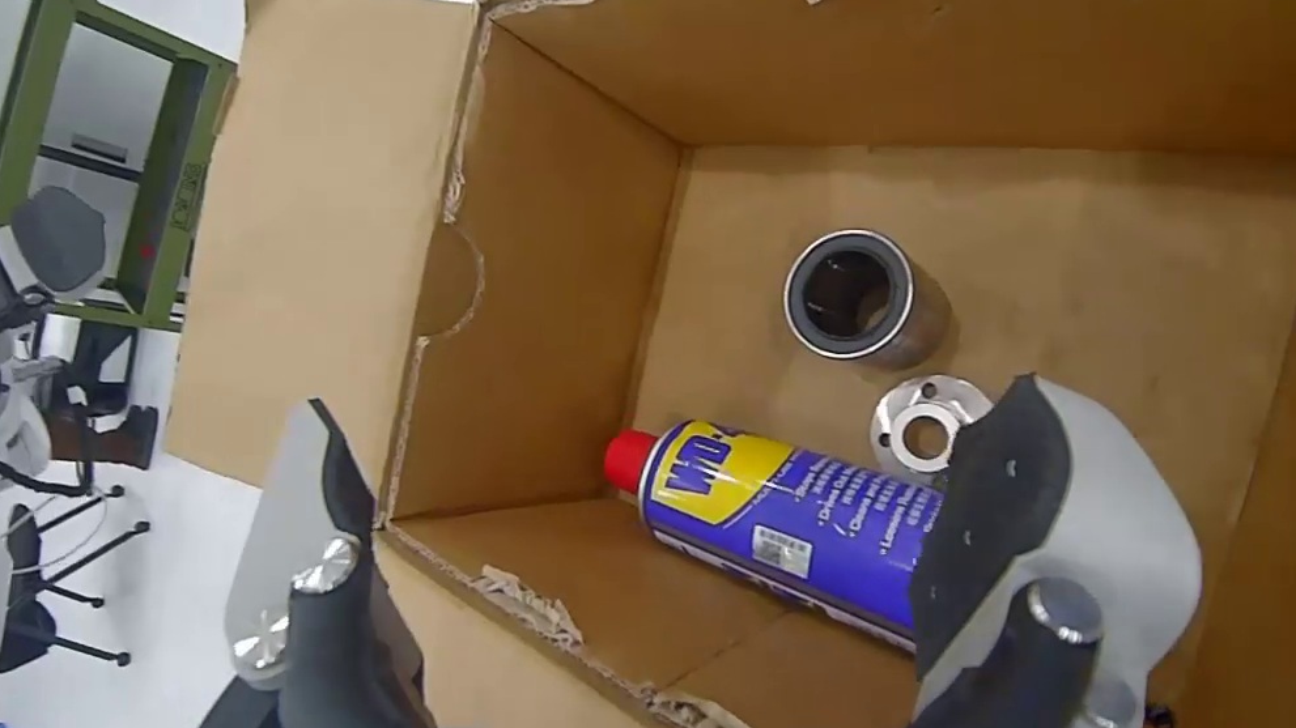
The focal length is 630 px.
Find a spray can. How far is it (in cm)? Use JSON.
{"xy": [831, 532], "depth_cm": 24.4}
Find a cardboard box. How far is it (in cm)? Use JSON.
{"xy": [1173, 77], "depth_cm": 18.5}
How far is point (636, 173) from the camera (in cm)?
34.7
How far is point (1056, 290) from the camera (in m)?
0.258
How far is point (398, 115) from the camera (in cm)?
26.2
